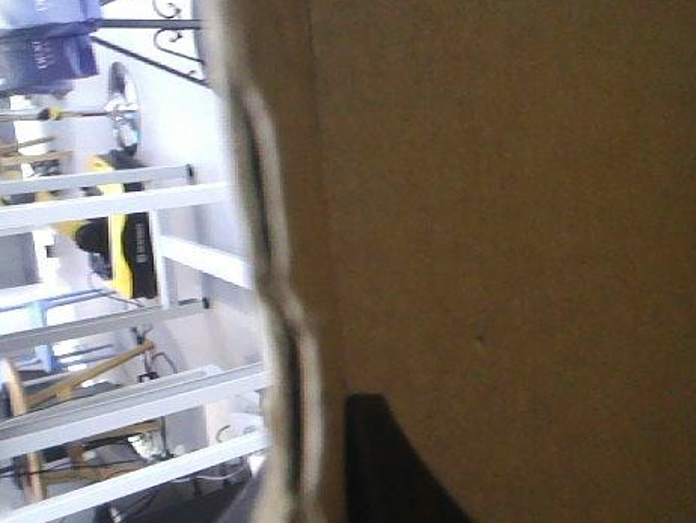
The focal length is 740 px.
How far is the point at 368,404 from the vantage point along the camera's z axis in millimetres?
112

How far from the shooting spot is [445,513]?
3.25 inches

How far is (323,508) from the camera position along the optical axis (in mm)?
87

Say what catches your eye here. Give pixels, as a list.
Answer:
- board [534, 155]

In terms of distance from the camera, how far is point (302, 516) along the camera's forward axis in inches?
3.23

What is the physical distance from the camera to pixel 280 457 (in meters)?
0.093

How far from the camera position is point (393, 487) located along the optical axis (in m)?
0.088
